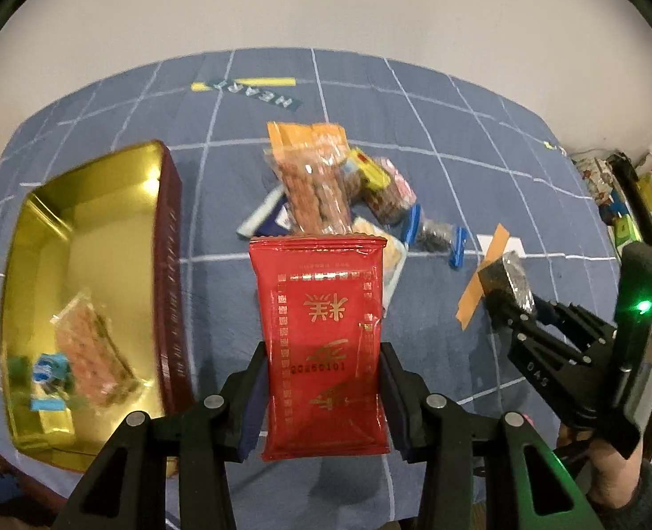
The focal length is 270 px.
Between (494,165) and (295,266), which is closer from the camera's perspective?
(295,266)

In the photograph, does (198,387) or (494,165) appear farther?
(494,165)

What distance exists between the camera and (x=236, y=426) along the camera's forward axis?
0.065 metres

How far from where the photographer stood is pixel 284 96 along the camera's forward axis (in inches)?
11.03

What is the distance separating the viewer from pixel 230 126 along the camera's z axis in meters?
0.249

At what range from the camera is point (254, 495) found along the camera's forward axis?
0.131 m

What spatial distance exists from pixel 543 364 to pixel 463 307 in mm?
97

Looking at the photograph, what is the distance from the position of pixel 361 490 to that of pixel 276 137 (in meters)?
0.281

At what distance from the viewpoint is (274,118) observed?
0.262 metres

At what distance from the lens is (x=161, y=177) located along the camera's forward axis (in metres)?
0.159

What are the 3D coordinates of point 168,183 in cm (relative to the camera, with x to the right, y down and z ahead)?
(-11.7, -6.3, 17.4)

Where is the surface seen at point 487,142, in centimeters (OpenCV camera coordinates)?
(23.2, -18.0, 31.6)

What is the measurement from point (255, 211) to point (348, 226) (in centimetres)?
8.2

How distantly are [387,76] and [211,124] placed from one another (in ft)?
0.887

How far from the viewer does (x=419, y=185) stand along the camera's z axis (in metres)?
0.252

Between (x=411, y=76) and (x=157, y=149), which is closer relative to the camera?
(x=157, y=149)

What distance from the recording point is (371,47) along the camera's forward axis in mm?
348

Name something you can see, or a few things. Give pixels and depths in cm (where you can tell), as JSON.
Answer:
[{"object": "red snack packet", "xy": [323, 324], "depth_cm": 10.5}, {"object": "open gold-lined tin", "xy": [78, 226]}, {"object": "orange nut bag", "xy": [314, 186], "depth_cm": 18.6}, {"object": "clear-wrapped orange snack", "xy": [92, 342]}]
